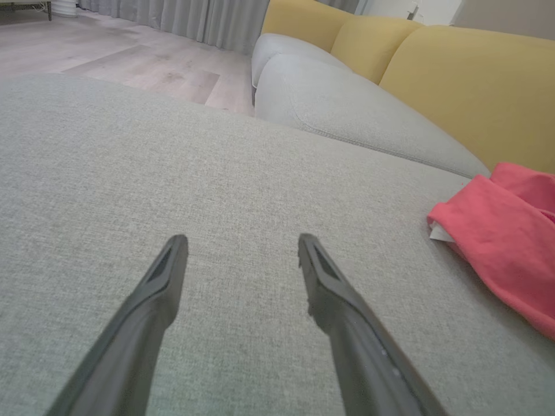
How do the point at (257, 201) and the point at (433, 46) compare, which is closer to the camera?
the point at (257, 201)
Looking at this photo, would you say the point at (342, 363) is nearer to the camera than the point at (493, 233)? Yes or no?
yes
Work out how far the point at (342, 363) is from the point at (387, 80). A rough figure will do.
170 centimetres
Which is closer to the camera if you compare the point at (387, 80) and the point at (26, 134)?
the point at (26, 134)
What distance is the point at (266, 364) from the camera at? A rough figure will do.
13 centimetres
Please compute the straight-line distance between the point at (266, 364) and the point at (26, 134). A rough figure will do.
25 centimetres
Give an estimate of the distance between the point at (493, 233) and the point at (257, 201). A rough figure will do.
18 centimetres
